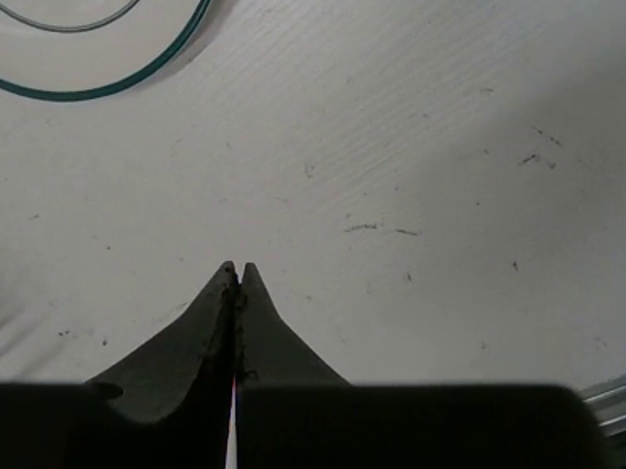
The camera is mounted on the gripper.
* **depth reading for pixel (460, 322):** 13.2 inches
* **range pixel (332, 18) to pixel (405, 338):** 6.8 inches
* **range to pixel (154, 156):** 12.4 inches
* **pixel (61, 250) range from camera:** 13.9 inches
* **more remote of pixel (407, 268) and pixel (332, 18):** pixel (407, 268)
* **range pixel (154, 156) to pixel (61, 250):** 3.5 inches
